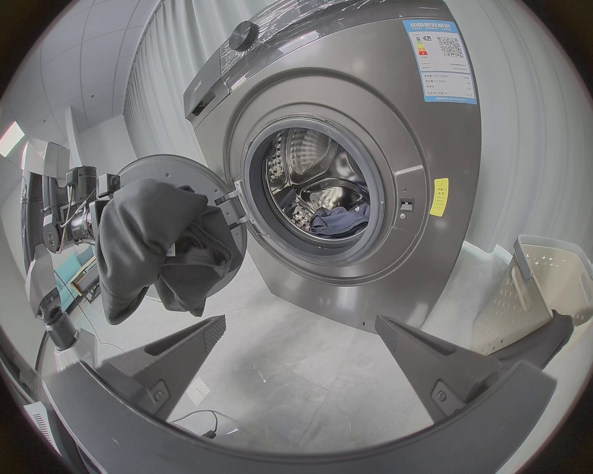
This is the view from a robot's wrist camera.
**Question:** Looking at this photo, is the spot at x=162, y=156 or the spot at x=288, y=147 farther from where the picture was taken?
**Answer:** the spot at x=288, y=147

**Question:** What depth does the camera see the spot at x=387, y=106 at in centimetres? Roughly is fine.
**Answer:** approx. 15 cm

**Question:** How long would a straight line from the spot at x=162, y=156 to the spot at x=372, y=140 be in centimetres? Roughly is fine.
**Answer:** approx. 45 cm

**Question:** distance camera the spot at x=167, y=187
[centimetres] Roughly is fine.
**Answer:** approx. 14 cm

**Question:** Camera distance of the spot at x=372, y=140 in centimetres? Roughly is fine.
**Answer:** approx. 19 cm

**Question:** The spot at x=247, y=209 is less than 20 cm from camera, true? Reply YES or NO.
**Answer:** NO

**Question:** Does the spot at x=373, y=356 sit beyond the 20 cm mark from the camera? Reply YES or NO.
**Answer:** YES

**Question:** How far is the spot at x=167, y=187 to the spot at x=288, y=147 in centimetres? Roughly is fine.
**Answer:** approx. 54 cm

